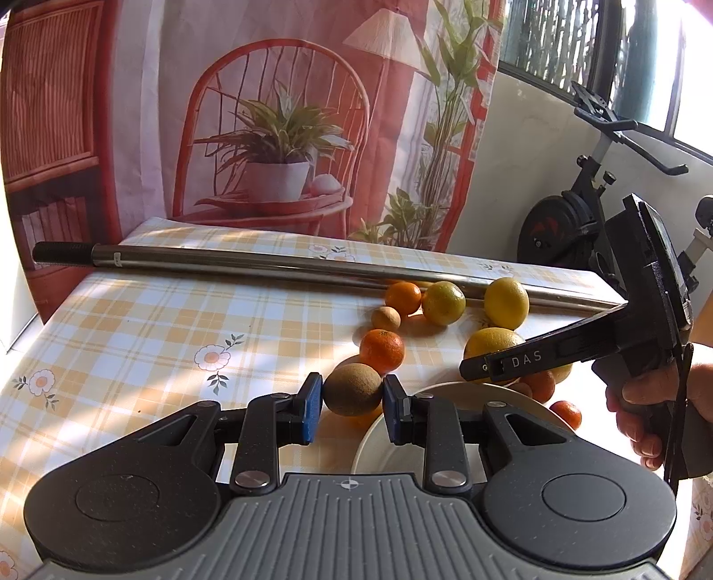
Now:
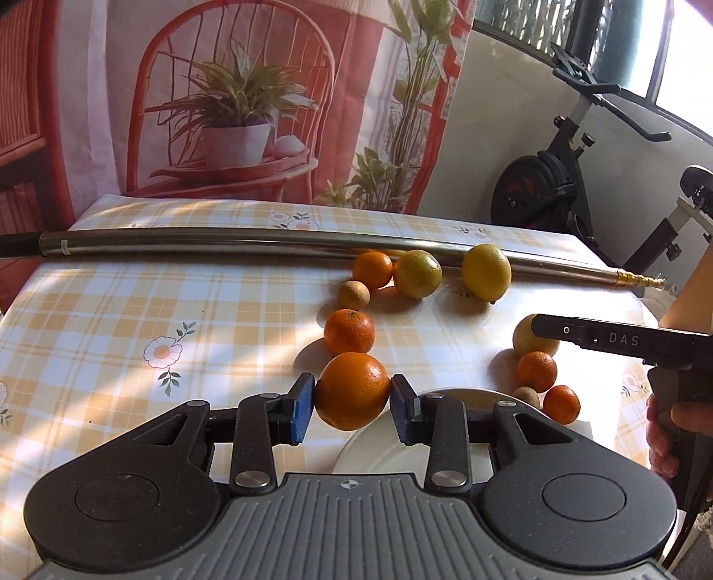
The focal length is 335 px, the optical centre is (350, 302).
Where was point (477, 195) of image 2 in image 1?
[503, 235]
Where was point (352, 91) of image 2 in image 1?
[386, 133]
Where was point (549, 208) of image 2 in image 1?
[572, 247]
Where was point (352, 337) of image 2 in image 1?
[385, 353]
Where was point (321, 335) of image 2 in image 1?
[357, 352]
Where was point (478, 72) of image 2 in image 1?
[504, 113]
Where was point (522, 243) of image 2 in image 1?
[542, 279]
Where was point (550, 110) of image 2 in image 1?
[573, 149]
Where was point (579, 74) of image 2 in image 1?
[600, 112]
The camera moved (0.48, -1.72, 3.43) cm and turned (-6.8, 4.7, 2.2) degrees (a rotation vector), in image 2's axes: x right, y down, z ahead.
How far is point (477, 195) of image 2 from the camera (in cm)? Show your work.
Same point in image 1: (503, 235)
Lens distortion: too large to triangulate
Estimated depth ~ 146.3 cm
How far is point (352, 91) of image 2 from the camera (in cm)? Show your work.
Same point in image 1: (386, 133)
Lens distortion: too large to triangulate
Estimated depth ~ 64.2 cm
